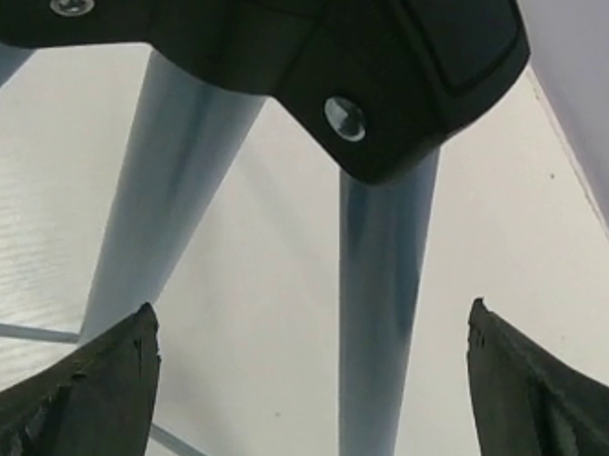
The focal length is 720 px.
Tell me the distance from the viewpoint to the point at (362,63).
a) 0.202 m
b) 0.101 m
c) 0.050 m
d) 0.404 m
b
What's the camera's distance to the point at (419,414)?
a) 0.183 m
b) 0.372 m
b
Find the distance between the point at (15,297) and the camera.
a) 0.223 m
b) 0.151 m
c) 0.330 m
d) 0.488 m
c
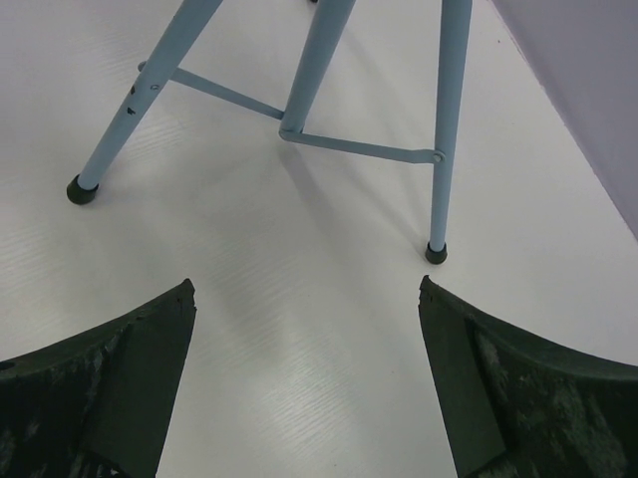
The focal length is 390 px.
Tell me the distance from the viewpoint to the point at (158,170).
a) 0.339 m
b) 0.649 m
a
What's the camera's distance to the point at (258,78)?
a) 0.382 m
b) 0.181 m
a
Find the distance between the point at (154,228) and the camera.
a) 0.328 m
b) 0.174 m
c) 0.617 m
a
